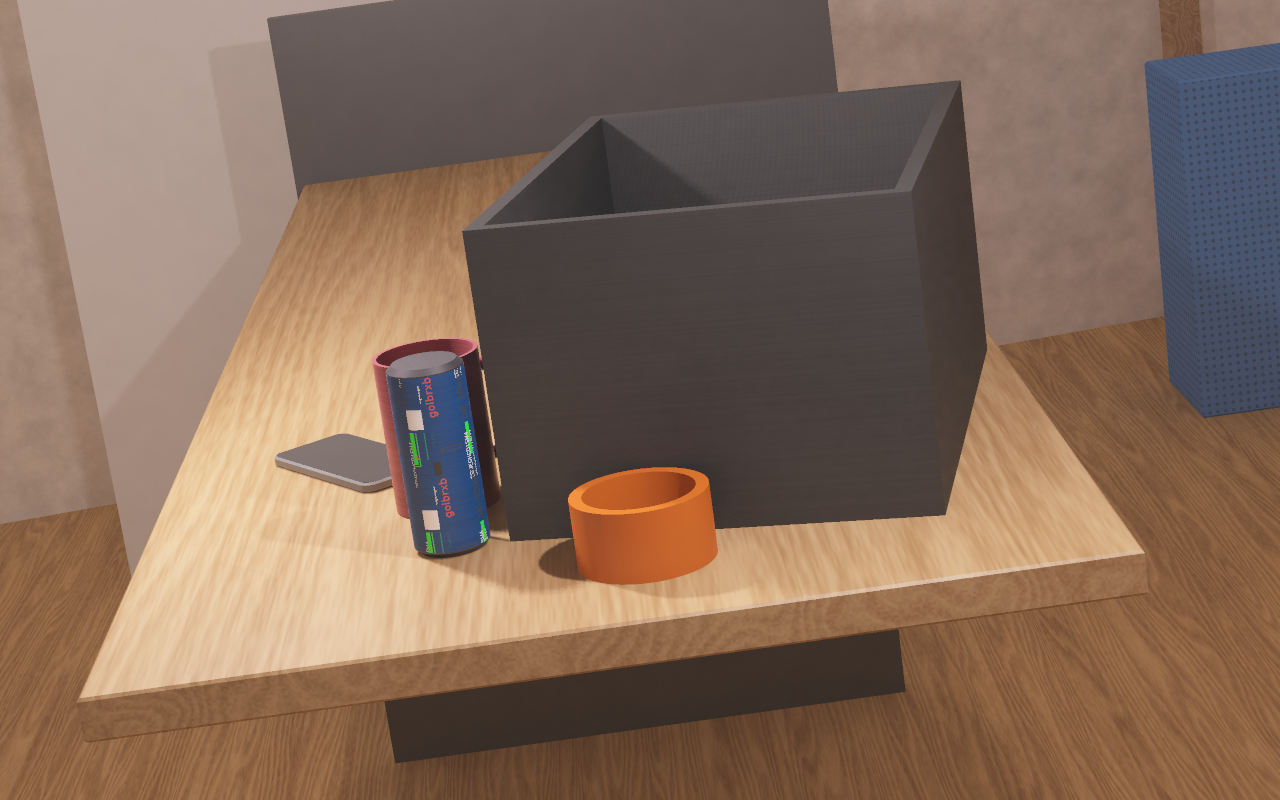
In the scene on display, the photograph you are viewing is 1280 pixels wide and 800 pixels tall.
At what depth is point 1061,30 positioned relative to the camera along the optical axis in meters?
4.867

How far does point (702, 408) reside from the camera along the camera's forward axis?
1.715 metres

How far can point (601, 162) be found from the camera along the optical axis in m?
2.061

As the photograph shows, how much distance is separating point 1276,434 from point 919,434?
2.711 m

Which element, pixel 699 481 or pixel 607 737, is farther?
pixel 607 737

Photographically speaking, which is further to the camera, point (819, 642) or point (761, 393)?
point (819, 642)

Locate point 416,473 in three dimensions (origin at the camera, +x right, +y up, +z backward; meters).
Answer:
(-0.151, -0.050, -1.739)

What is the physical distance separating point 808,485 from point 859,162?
16.21 inches

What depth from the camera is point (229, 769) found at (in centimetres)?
348.3

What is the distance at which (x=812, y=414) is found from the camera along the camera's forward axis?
1.701m

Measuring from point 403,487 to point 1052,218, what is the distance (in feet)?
10.781

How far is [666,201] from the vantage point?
2.082 meters

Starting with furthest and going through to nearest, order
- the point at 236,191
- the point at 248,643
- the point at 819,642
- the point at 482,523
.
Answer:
the point at 236,191 → the point at 819,642 → the point at 482,523 → the point at 248,643

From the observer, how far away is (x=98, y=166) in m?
3.608

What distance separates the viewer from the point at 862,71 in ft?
15.806

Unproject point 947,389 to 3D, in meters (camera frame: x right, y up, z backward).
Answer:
(0.211, 0.007, -1.769)

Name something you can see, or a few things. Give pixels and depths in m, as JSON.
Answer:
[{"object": "phone", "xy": [341, 462], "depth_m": 1.982}]

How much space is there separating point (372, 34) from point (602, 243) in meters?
1.544
